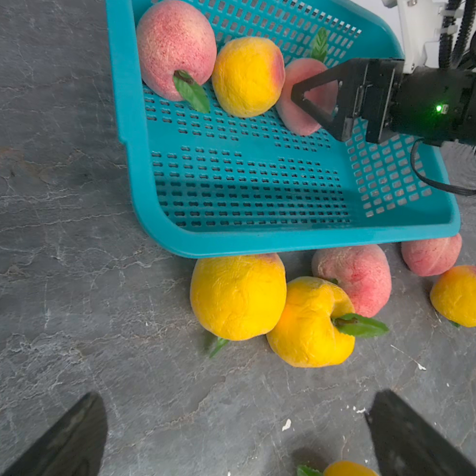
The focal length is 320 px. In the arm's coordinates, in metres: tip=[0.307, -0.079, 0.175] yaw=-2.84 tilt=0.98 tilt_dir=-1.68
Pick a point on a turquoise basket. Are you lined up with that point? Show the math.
Turquoise basket: pixel (238, 187)
Going straight down, the gripper lands at: (113, 383)
Error right in the image ~ 0.099 m
Error up in the image ~ 0.171 m
Image right, in the arm's axes = (cos(yaw), sin(yaw)) = (cos(-2.84), sin(-2.84)) = (-0.955, -0.297)
Image up, in the arm's axes = (-sin(yaw), cos(yaw)) = (0.297, -0.955)
Move = error right * image right + error up * image up = 0.099 * (-0.955, -0.297) + 0.171 * (0.297, -0.955) = (-0.044, -0.193) m
Target = tip + move = (0.307, -0.079) + (-0.044, -0.193) = (0.263, -0.272) m
Distance to move = sqrt((-0.044)**2 + (-0.193)**2) = 0.198 m
Lined up (within 0.02 m)? 0.198 >= 0.02, so no
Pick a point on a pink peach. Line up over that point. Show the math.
Pink peach: pixel (178, 45)
Going straight down, the gripper lands at: (113, 383)
Error right in the image ~ 0.001 m
Error up in the image ~ 0.236 m
Image right, in the arm's axes = (cos(yaw), sin(yaw)) = (cos(-2.84), sin(-2.84)) = (-0.955, -0.297)
Image up, in the arm's axes = (-sin(yaw), cos(yaw)) = (0.297, -0.955)
Move = error right * image right + error up * image up = 0.001 * (-0.955, -0.297) + 0.236 * (0.297, -0.955) = (0.069, -0.226) m
Target = tip + move = (0.307, -0.079) + (0.069, -0.226) = (0.376, -0.305) m
Distance to move = sqrt(0.069**2 + (-0.226)**2) = 0.236 m
Lined up already (within 0.02 m)? 0.236 >= 0.02, so no
